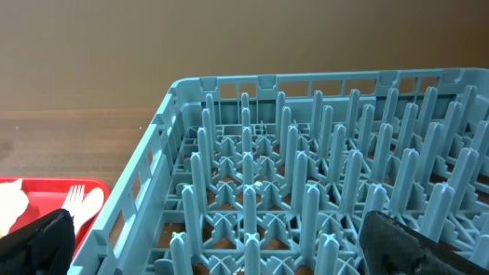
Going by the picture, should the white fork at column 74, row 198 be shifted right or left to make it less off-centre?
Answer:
right
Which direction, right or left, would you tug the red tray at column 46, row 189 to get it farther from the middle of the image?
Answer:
left
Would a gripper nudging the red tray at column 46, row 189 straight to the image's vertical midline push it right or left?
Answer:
right
